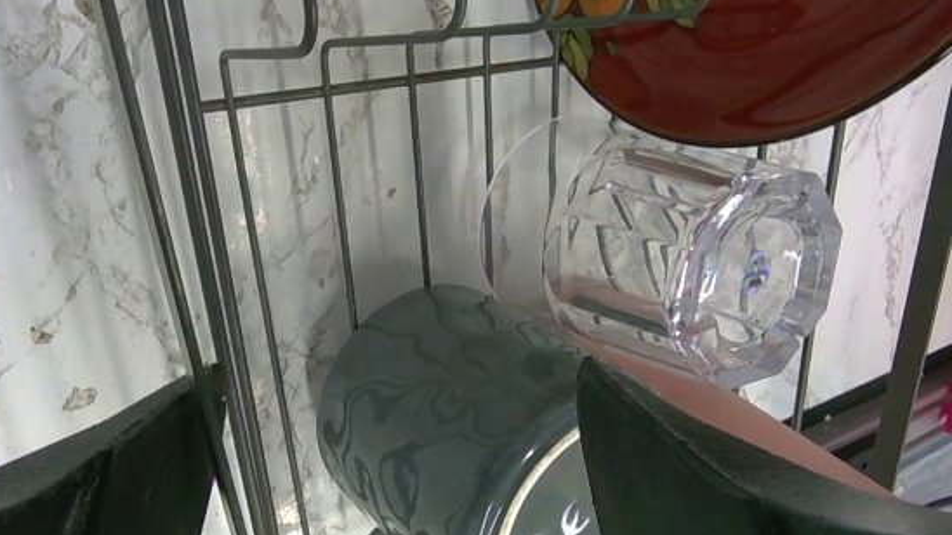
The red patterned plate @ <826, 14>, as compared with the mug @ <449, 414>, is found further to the right in the image.
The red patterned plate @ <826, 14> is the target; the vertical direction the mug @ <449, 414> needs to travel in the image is up.
